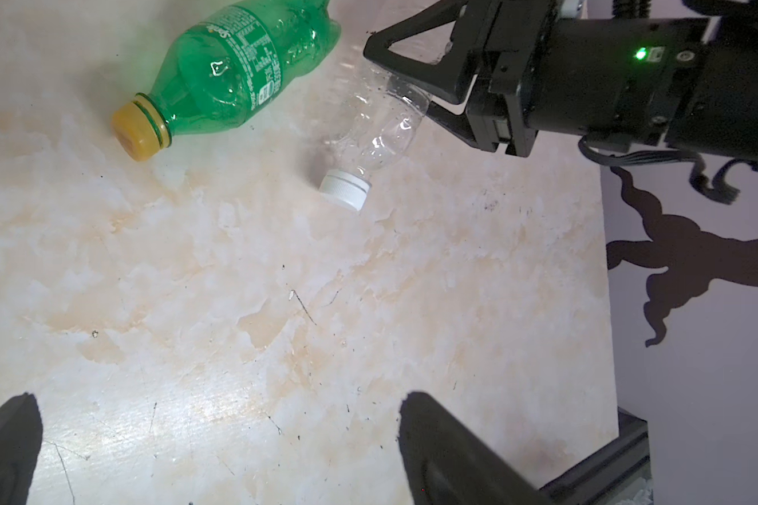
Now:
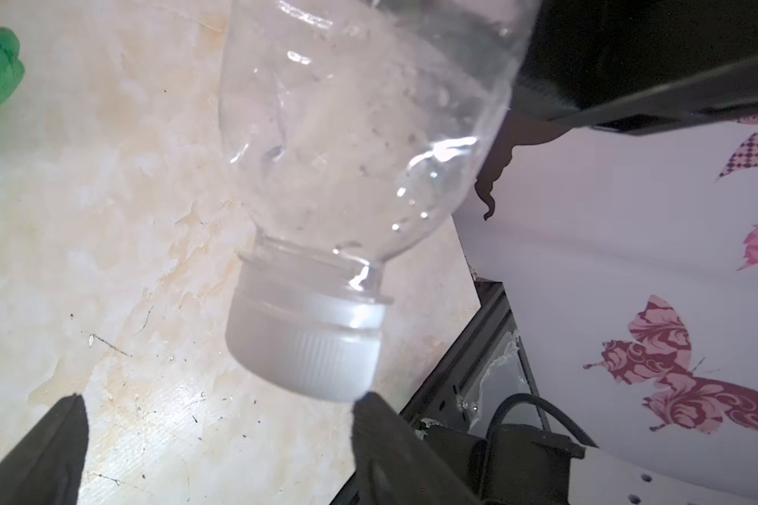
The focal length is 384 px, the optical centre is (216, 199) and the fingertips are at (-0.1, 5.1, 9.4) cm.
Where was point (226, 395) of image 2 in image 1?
[376, 400]
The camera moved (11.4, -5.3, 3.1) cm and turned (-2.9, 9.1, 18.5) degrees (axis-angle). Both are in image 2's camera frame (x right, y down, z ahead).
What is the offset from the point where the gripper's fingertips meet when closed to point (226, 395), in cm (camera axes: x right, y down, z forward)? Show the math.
Match in image 1: (376, 400)
Lens distortion: small
With the camera's turn undone = (376, 400) rotated by (2.9, -9.1, -18.5) degrees = (354, 319)
Disparity in x = 354 − 226 = 128 px
Pixels from centre = 354 − 216 = 138 px
Depth = (focal length × move right − pixels from centre × move ahead) / disparity = (384 × 11.4 − 138 × 3.1) / 128 = (4377.6 − 427.8) / 128 = 3949.8 / 128 = 30.9 cm
Right of the camera ≈ 0.8 cm
Down from the camera ≈ 14.7 cm
From the fingertips = (right, down, depth) − fingertips = (0.8, 14.7, 30.9) − (-0.1, 5.1, 9.4) = (0.9, 9.6, 21.5) cm
Would the fingertips close on that exact spot? no
